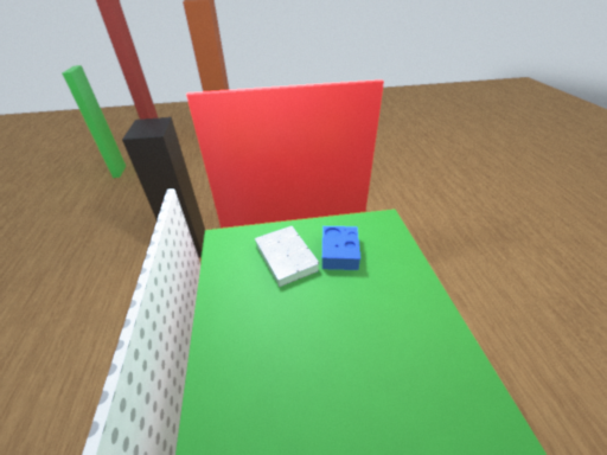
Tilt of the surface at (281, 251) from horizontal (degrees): 0 deg
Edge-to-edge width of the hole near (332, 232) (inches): 2 inches
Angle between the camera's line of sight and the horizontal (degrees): 41 deg
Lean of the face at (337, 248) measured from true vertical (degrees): 90 deg
